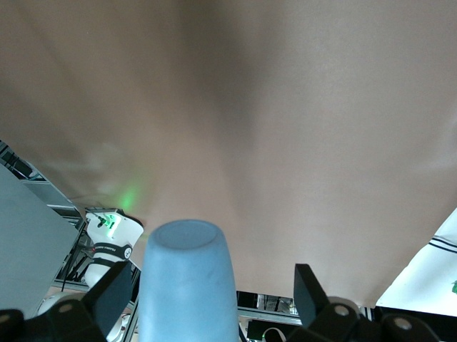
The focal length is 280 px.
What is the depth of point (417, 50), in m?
0.40
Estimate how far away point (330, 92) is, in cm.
46.9
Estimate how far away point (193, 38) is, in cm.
43.6
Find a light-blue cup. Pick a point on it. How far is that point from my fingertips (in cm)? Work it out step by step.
Where the fingertips would meet: pixel (213, 278), depth ~ 16.4 cm
Light-blue cup: pixel (188, 292), depth ~ 13.1 cm
Forward = object depth - fingertip depth = 13.1 - 16.4 = -3.3 cm
Right of the fingertips ~ -1.0 cm
Down from the fingertips ~ -0.6 cm
Total distance = sqrt(forward**2 + right**2 + down**2) = sqrt((-3.3)**2 + (-1.0)**2 + (-0.6)**2) = 3.5 cm
